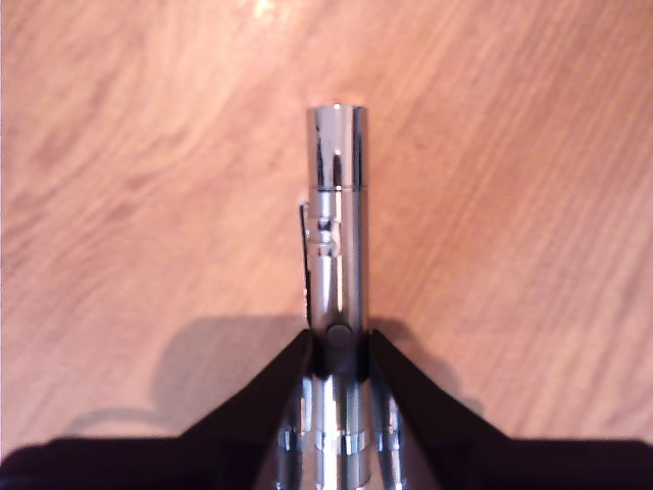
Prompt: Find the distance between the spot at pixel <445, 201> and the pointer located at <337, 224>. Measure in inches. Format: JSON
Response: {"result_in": 1.6}

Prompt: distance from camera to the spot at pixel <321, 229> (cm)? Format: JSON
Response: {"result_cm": 12.3}

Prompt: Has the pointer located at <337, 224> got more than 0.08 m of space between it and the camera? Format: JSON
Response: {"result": true}

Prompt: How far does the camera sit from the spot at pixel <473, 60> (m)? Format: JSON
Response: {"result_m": 0.136}

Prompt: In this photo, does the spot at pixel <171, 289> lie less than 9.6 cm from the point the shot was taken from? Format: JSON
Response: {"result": false}

